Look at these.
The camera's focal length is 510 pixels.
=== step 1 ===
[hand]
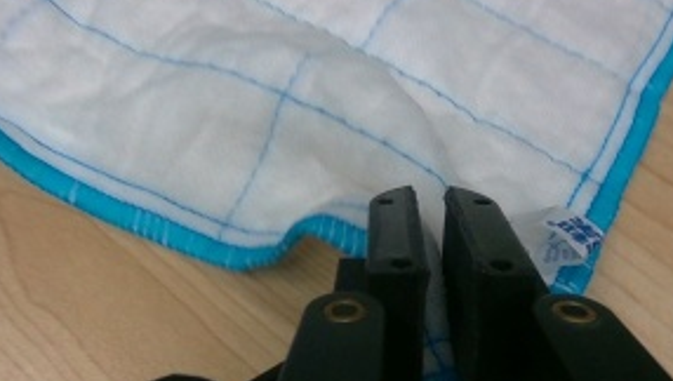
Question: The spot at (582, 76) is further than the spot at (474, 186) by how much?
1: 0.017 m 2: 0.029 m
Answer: 2

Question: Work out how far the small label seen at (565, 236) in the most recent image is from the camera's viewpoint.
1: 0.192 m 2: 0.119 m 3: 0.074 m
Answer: 2

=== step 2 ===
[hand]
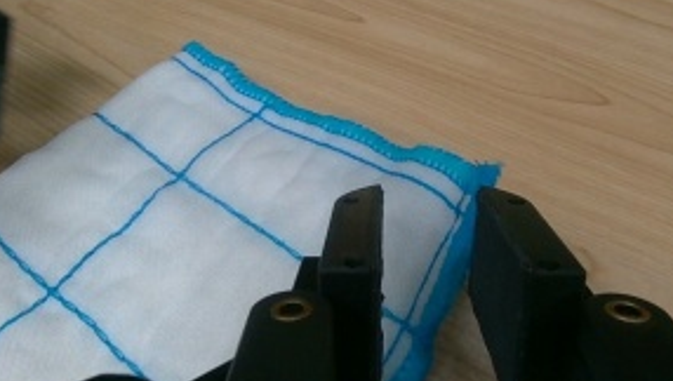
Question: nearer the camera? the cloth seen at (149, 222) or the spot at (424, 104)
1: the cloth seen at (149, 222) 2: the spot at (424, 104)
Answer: 1

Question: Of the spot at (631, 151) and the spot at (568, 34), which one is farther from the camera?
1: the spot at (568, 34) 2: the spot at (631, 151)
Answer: 1

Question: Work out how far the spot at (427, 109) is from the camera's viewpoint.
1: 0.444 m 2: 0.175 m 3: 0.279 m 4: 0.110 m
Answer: 2

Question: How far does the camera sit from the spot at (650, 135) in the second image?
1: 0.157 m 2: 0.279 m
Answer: 1

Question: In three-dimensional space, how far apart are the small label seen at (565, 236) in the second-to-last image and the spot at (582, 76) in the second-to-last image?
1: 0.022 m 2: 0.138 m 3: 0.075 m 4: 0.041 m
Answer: 3

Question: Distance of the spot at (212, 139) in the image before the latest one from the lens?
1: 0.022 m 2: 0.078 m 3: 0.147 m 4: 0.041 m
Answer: 3

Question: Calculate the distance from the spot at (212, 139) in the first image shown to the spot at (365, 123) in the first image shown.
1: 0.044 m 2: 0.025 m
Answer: 1

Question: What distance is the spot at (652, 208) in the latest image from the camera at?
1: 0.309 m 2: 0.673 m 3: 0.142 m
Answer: 3

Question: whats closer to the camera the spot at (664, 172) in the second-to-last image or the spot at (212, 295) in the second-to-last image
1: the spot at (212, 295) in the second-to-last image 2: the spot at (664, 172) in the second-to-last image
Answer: 1

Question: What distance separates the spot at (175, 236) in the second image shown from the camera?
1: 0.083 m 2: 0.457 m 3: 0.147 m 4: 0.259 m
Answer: 3

